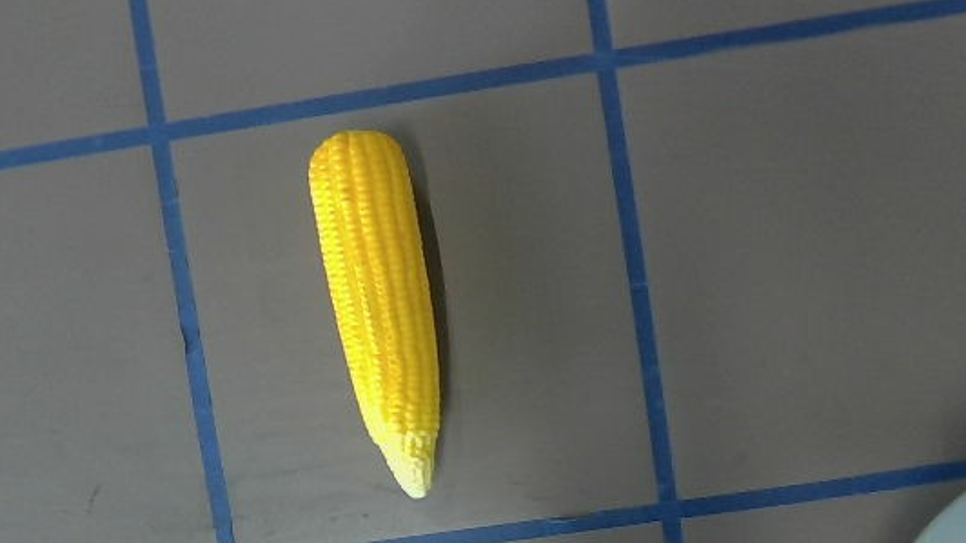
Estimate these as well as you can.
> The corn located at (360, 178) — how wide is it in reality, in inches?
1.8 in
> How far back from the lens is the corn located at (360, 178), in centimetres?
39.4 cm
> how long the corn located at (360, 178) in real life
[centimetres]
18.1 cm
